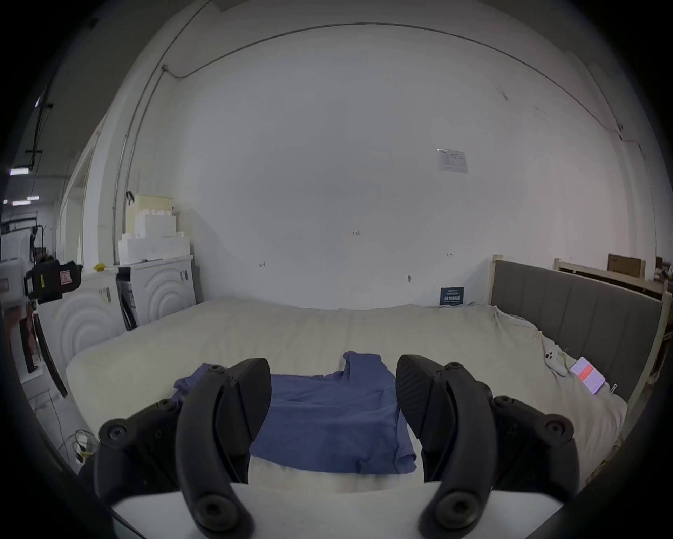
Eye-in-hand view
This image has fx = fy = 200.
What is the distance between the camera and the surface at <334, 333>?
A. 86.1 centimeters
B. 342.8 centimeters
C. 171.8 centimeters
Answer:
A.
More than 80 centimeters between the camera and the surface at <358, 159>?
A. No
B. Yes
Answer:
B.
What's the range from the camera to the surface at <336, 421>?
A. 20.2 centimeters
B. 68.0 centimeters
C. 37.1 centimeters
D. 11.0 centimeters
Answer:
C.
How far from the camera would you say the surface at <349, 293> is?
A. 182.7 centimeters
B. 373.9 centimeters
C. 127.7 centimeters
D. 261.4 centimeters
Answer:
C.
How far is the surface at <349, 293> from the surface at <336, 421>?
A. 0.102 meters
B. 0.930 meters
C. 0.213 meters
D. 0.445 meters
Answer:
B.
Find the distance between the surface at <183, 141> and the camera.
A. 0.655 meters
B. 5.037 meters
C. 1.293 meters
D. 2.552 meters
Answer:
C.
